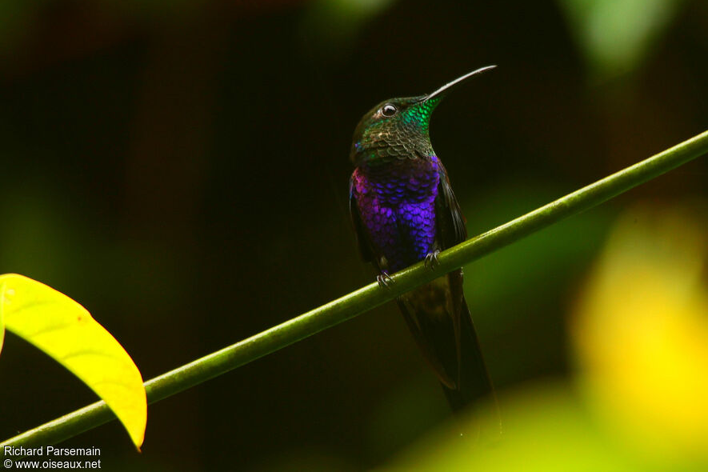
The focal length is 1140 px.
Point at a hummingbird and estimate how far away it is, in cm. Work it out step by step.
Pixel: (416, 233)
Edge pixels: (384, 102), (461, 410)
Span in pixels = sqrt((461 - 384)^2 + (410 - 102)^2) = 317 px
Real span ≈ 8.7 cm
Depth = focal length * real span / span in pixels = 1140 * 8.7 / 317 = 31.3 cm
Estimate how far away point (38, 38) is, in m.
0.419
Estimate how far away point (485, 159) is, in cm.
40.5
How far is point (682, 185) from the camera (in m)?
0.401
